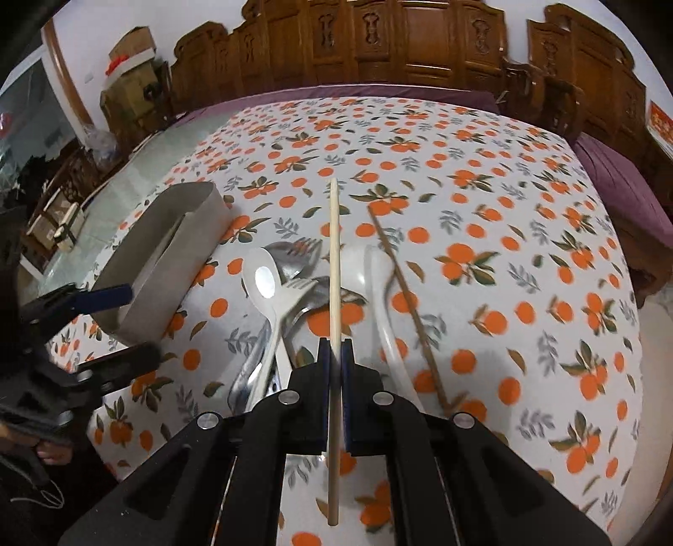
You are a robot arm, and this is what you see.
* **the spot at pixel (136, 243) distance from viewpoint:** 27 cm
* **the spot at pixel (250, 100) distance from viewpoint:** 106 cm
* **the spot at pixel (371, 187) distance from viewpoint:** 29 cm
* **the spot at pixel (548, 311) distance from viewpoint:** 17 cm
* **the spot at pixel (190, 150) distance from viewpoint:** 51 cm
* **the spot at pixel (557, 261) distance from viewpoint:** 20 cm
